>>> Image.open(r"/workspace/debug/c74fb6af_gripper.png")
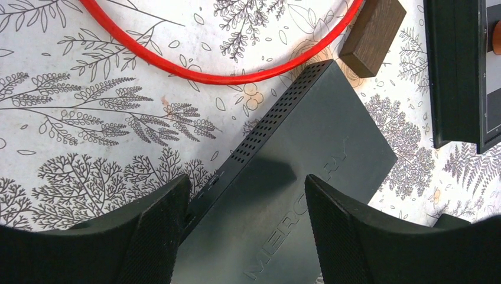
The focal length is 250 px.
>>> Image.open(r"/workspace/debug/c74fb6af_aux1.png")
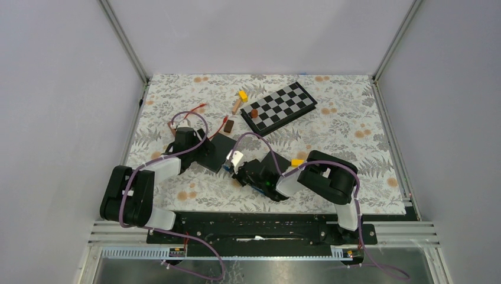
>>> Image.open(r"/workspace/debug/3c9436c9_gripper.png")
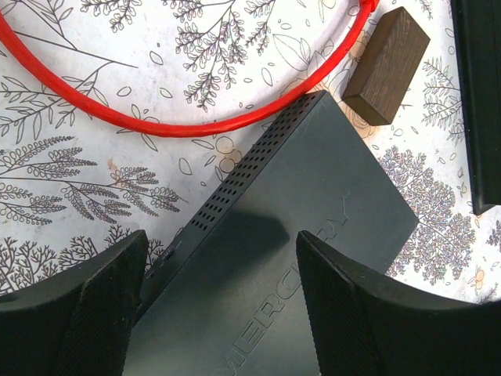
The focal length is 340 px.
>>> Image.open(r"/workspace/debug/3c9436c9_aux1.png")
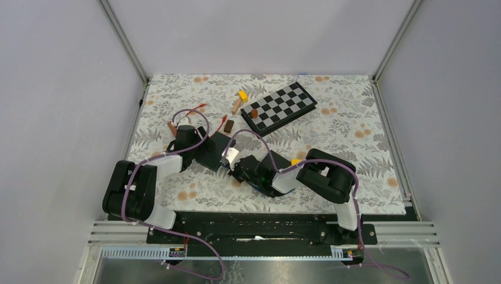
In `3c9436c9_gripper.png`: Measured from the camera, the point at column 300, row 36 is 17.9 cm away.
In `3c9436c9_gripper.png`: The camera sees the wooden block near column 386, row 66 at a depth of 19.0 cm.
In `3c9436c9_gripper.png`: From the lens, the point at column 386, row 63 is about 19.0 cm away.
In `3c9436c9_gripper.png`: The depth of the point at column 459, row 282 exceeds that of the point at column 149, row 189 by 12.0 cm.
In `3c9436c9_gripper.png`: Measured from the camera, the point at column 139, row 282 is 13.0 cm away.
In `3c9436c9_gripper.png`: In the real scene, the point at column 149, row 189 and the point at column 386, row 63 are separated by 14.5 cm, point to point.
